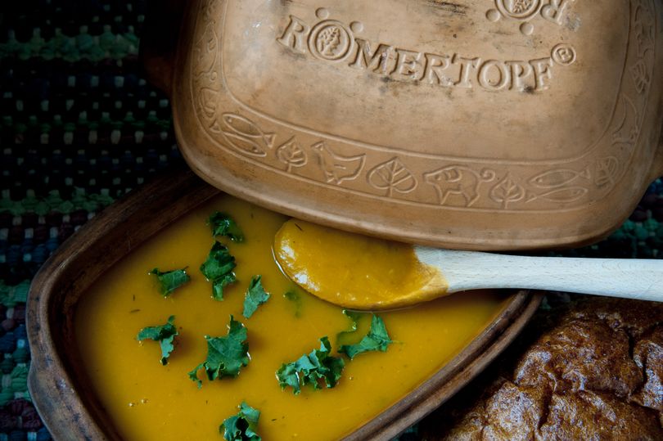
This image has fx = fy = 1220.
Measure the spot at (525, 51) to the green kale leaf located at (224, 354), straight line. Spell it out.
two hundred twenty-three millimetres
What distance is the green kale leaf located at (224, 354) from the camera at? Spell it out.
six hundred forty-nine millimetres
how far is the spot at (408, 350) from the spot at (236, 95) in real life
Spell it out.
one hundred seventy millimetres
